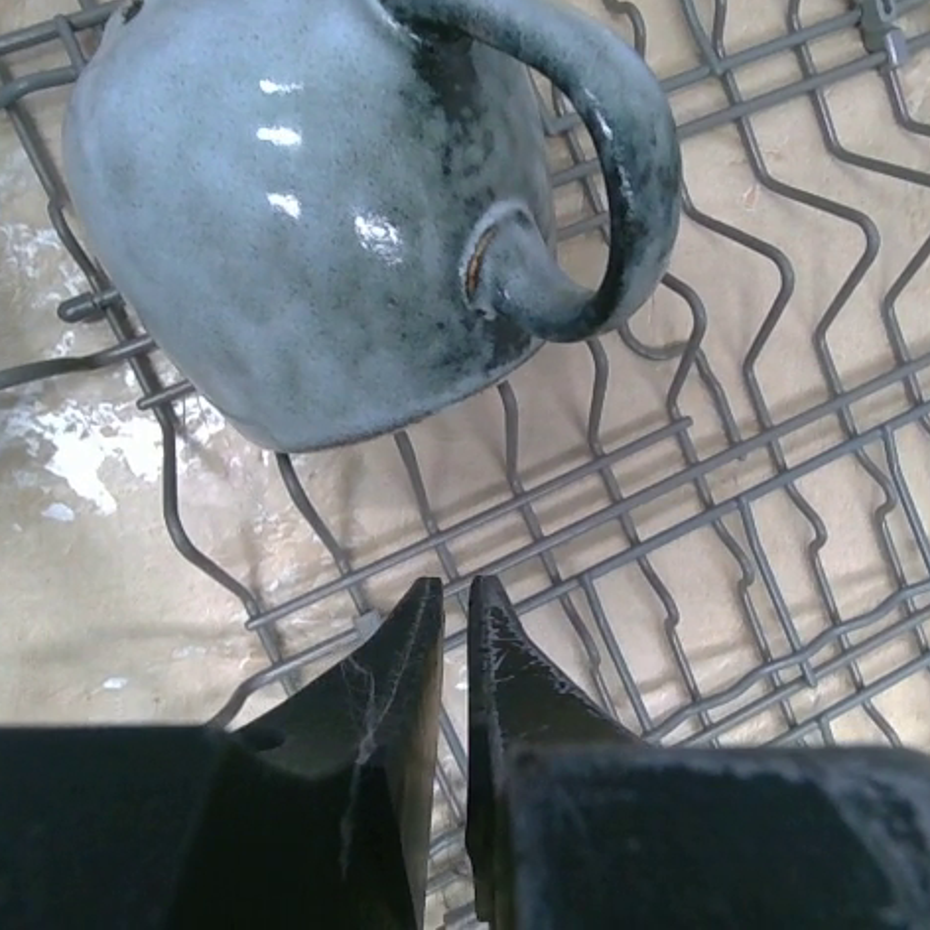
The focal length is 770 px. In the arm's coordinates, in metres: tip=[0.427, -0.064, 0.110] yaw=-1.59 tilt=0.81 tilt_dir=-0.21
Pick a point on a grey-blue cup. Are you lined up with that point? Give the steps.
Grey-blue cup: at (308, 182)
Spot straight below the gripper: (412, 534)
Offset right in the picture ≈ -0.027 m
Offset up in the picture ≈ 0.071 m
Picture right, in the arm's axes = (cos(yaw), sin(yaw)) = (cos(-1.59), sin(-1.59)) = (-0.019, -1.000)
Picture up, in the arm's axes = (-sin(yaw), cos(yaw)) = (1.000, -0.019)
Move = offset right × picture right + offset up × picture up = -0.027 × (-0.019, -1.000) + 0.071 × (1.000, -0.019) = (0.072, 0.026) m
Target = tip + move = (0.427, -0.064) + (0.072, 0.026) = (0.499, -0.038) m
Distance to move = √(0.072² + 0.026²) = 0.077 m
Lined up (within 0.02 m)? 0.077 ≥ 0.02, so no
